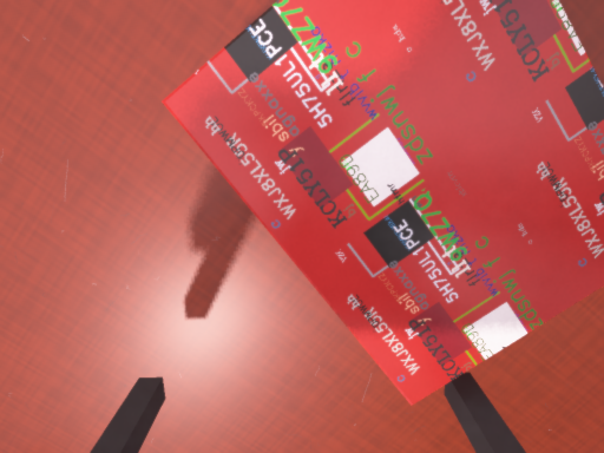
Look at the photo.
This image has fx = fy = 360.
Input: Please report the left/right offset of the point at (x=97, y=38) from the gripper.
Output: left 2.9 inches
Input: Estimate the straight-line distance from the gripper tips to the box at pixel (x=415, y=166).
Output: 3.5 inches
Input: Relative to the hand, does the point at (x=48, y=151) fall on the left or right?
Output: left
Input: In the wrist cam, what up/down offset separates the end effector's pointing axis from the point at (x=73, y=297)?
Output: up 0.8 inches
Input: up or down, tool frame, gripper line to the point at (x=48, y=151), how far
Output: up 3.2 inches
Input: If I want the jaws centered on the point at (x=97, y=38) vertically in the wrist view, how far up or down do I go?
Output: up 4.8 inches
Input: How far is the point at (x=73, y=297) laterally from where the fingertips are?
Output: left 3.9 inches
